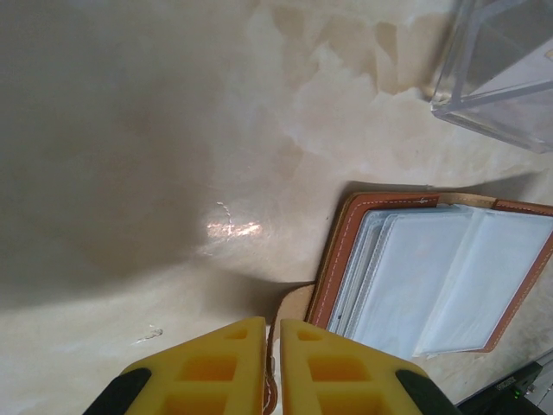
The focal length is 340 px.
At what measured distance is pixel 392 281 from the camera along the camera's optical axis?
0.152 metres

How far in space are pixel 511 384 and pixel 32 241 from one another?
1.676 ft

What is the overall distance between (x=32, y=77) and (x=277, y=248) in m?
0.085

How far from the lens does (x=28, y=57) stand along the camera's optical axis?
0.218ft

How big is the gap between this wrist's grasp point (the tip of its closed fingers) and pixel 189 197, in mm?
45

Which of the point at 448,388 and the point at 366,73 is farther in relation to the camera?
the point at 448,388

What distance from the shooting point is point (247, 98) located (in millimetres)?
93

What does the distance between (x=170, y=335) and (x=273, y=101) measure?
0.273ft

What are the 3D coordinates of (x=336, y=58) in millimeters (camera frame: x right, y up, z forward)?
(20, 45, 101)

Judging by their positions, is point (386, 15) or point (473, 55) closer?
point (386, 15)

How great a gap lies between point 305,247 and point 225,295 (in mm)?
35

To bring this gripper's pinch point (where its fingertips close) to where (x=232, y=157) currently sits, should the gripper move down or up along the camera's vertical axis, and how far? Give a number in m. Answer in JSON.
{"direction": "up", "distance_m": 0.049}

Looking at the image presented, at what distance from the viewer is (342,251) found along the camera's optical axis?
5.27 inches

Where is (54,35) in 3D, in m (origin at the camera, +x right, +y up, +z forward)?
(-0.043, 0.035, 0.067)

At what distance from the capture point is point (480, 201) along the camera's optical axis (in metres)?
0.172

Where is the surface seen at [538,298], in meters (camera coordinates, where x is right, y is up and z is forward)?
(0.259, -0.085, 0.325)

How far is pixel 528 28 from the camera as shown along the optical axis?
0.131 metres

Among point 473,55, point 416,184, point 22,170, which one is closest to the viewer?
point 22,170

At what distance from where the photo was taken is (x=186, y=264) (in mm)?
106

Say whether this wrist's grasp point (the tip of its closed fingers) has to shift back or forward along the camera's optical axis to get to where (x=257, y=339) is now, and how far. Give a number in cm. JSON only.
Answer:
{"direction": "back", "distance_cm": 1.7}

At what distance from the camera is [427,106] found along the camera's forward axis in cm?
12.9

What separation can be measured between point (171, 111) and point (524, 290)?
0.747ft

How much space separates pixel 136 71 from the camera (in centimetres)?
7.7

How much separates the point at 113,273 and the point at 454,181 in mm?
152

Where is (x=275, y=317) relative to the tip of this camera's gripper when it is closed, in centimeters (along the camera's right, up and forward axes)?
(0.1, -0.9, 4.2)

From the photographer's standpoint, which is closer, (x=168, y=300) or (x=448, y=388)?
(x=168, y=300)

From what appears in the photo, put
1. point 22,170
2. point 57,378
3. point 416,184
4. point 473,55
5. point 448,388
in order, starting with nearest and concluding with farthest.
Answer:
point 22,170, point 57,378, point 473,55, point 416,184, point 448,388
